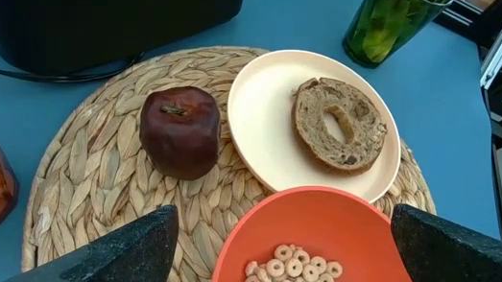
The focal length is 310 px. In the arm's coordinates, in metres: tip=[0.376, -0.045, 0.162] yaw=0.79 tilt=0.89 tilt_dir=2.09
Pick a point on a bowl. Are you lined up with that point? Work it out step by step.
Bowl: at (317, 219)
Where the gripper would land if lowered straight down: (228, 270)
Gap right in the image ≈ 0.066 m
Gap up in the image ≈ 0.041 m
Image right, in the arm's axes = (cos(yaw), sin(yaw)) = (cos(0.79), sin(0.79)) = (0.704, 0.710)
Image up, in the arm's axes = (-sin(yaw), cos(yaw)) = (-0.710, 0.704)
Move = gap right × image right + gap up × image up = 0.066 × (0.704, 0.710) + 0.041 × (-0.710, 0.704) = (0.017, 0.076) m
New position = tip + move = (0.376, -0.045) + (0.017, 0.076) = (0.393, 0.031) m
Length of the move = √(0.017² + 0.076²) = 0.078 m
Lined up (within 0.02 m)? 0.078 ≥ 0.02, so no
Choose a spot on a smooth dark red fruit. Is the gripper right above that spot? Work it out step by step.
Smooth dark red fruit: at (180, 114)
Where the gripper would land if lowered straight down: (228, 270)
Gap right in the image ≈ -0.044 m
Gap up in the image ≈ 0.094 m
Image right, in the arm's axes = (cos(yaw), sin(yaw)) = (cos(0.79), sin(0.79)) = (0.704, 0.710)
Image up, in the arm's axes = (-sin(yaw), cos(yaw)) = (-0.710, 0.704)
Move = gap right × image right + gap up × image up = -0.044 × (0.704, 0.710) + 0.094 × (-0.710, 0.704) = (-0.098, 0.035) m
New position = tip + move = (0.376, -0.045) + (-0.098, 0.035) = (0.278, -0.010) m
Length of the move = √((-0.098)² + 0.035²) = 0.104 m
Lined up (within 0.02 m)? 0.104 ≥ 0.02, so no
